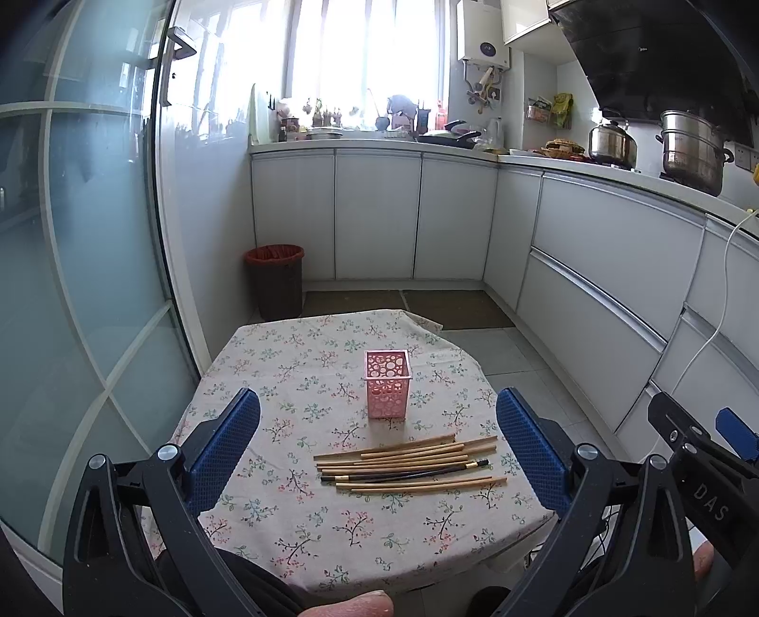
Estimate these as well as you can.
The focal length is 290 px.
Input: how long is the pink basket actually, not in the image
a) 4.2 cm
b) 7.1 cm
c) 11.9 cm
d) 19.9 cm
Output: c
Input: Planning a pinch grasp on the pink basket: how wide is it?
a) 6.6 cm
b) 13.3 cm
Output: a
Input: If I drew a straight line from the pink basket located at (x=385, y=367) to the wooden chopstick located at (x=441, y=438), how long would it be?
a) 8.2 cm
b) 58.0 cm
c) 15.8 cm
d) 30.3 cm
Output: c
